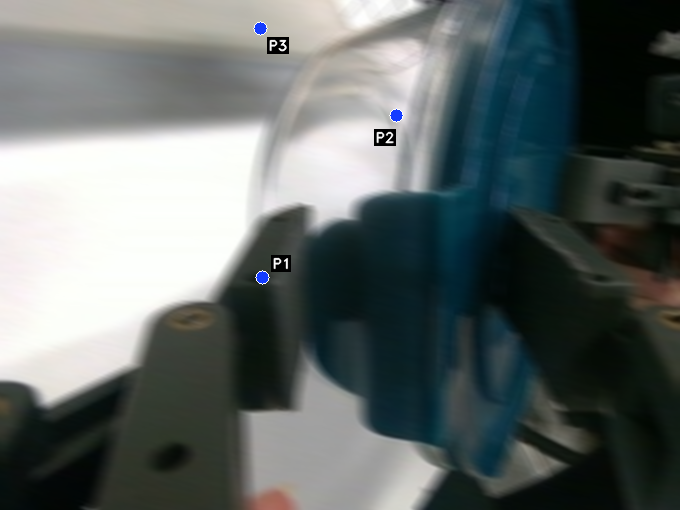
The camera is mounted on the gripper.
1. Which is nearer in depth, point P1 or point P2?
Point P1.
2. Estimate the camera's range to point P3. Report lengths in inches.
12.3 in.
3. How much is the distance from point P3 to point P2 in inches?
9.4 in.
